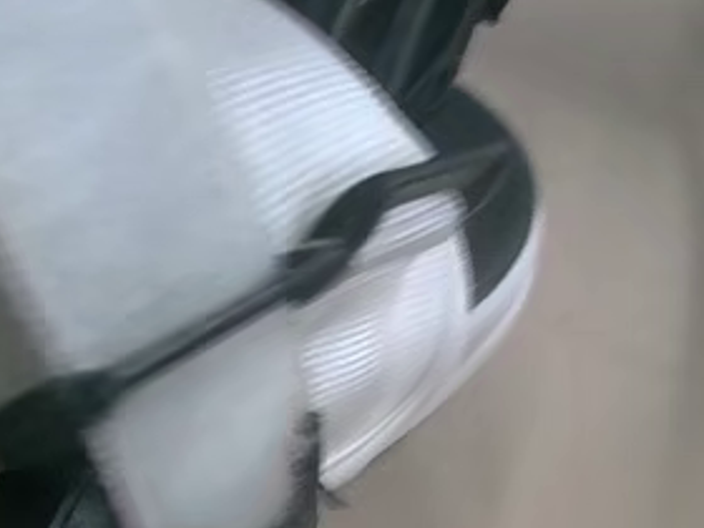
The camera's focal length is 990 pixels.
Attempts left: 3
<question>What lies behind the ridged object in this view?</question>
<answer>A plain beige surface is behind the ridged object.</answer>
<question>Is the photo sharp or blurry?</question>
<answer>Blurry</answer>
<question>Determine whether the spot at (49, 184) or the spot at (632, 126) is closer to the camera. Format: JSON</question>
<answer>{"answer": "spot at (49, 184)"}</answer>
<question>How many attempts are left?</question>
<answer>There are 3 attempts left.</answer>
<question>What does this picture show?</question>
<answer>It is a blurry close-up of a white, partly ridged object with dark parts and a long dark band across it, against a plain beige background.</answer>
<question>the depth at the point at (119, 267) (centimeters)? Format: JSON</question>
<answer>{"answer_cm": 7.1}</answer>
